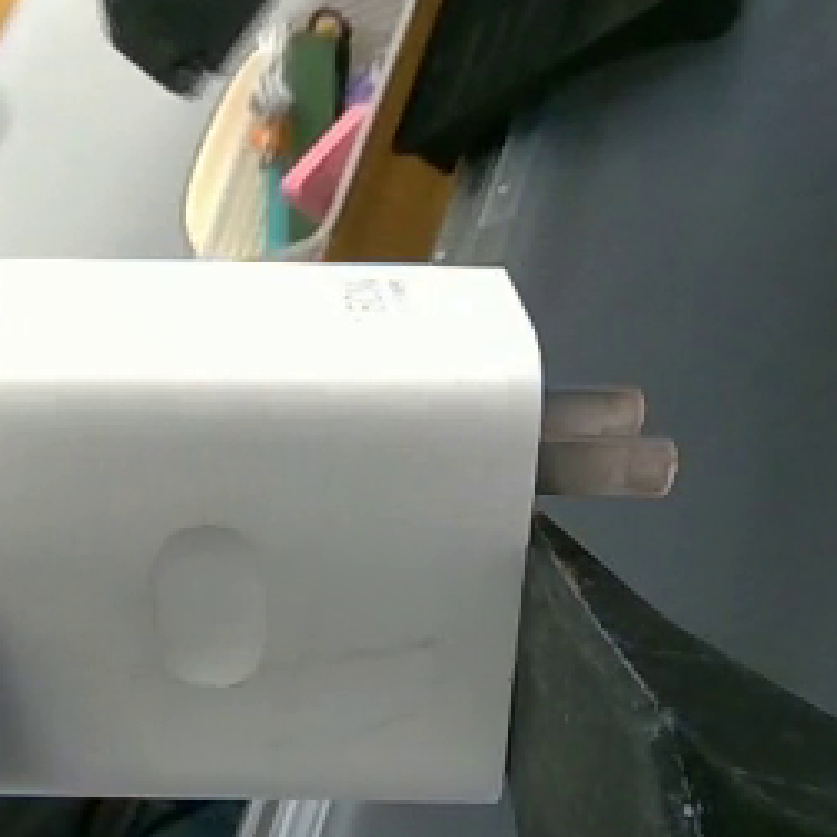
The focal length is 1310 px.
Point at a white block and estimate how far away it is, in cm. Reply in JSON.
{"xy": [244, 483], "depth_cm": 12.2}
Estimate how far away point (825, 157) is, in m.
0.623
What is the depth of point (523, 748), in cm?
12.3
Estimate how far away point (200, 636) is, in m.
0.128
